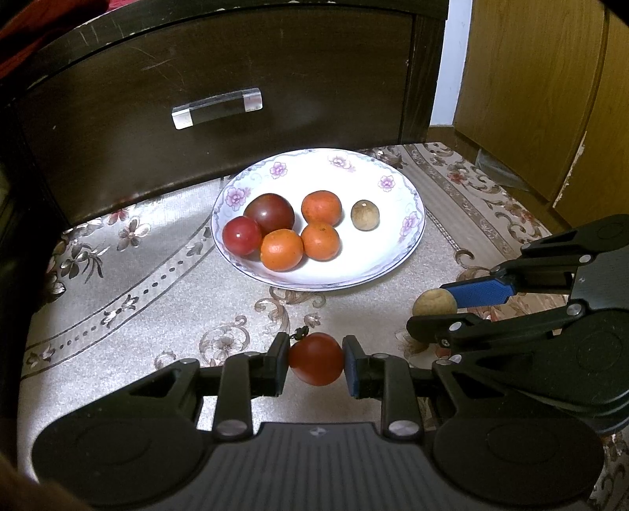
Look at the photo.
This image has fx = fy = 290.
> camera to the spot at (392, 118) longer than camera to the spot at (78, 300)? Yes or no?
yes
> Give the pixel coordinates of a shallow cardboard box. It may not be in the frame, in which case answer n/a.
n/a
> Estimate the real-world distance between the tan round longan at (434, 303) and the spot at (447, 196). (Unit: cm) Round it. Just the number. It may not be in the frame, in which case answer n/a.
18
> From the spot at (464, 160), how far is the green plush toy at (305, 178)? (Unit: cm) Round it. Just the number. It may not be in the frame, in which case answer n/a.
n/a
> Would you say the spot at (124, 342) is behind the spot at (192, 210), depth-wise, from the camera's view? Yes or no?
no
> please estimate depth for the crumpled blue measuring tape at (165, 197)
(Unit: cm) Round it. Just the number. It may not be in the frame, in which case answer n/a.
n/a
